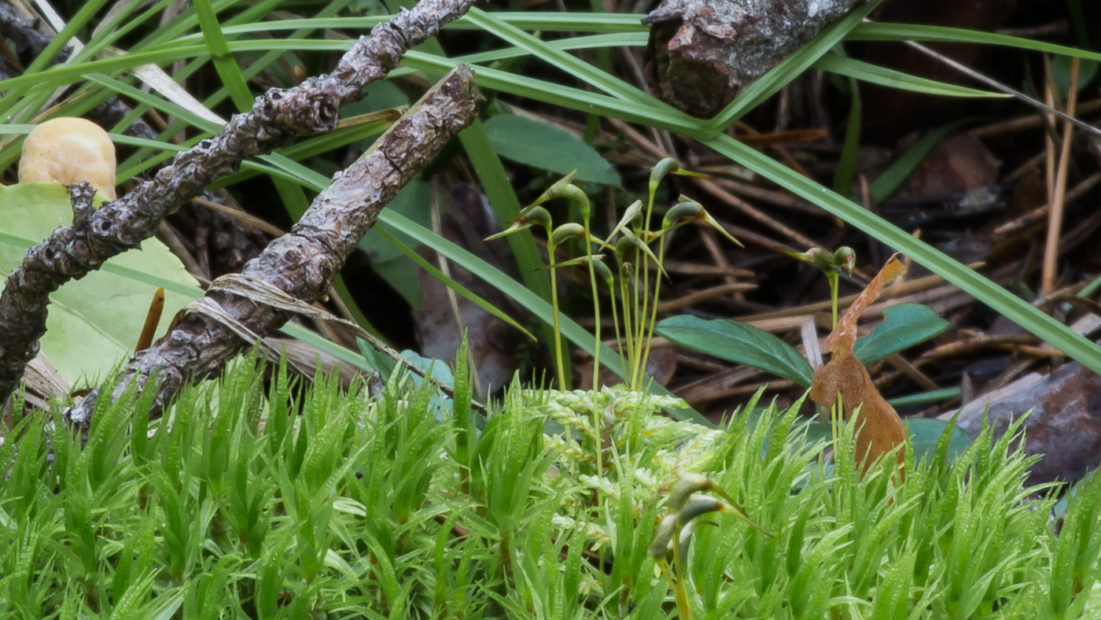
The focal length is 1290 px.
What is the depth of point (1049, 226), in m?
0.17
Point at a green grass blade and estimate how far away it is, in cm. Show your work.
Location: (521, 299)
Opposite edges: (382, 209), (712, 424)
Apparent span = √((712 − 382)² + (424 − 209)²) = 394 px
Actual span ≈ 3.9 cm
Distance = focal length × actual span ÷ apparent span = 1290 × 3.9 ÷ 394 = 12.8 cm
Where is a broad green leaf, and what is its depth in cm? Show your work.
Location: (738, 345)
Opposite edges: (662, 320), (812, 369)
Apparent span = √((812 − 662)² + (369 − 320)²) = 158 px
Actual span ≈ 1.4 cm
Distance = focal length × actual span ÷ apparent span = 1290 × 1.4 ÷ 158 = 11.4 cm
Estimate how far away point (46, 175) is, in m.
0.12
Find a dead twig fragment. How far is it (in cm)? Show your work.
Location: (305, 247)
Opposite edges: (80, 425), (473, 88)
Apparent span = √((473 − 80)² + (425 − 88)²) = 518 px
Actual span ≈ 4.0 cm
Distance = focal length × actual span ÷ apparent span = 1290 × 4.0 ÷ 518 = 10.0 cm
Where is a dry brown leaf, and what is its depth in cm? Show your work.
Location: (859, 380)
Opposite edges: (866, 470), (888, 261)
Apparent span = √((888 − 866)² + (470 − 261)²) = 210 px
Actual span ≈ 1.6 cm
Distance = focal length × actual span ÷ apparent span = 1290 × 1.6 ÷ 210 = 9.8 cm
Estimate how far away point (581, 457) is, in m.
0.09
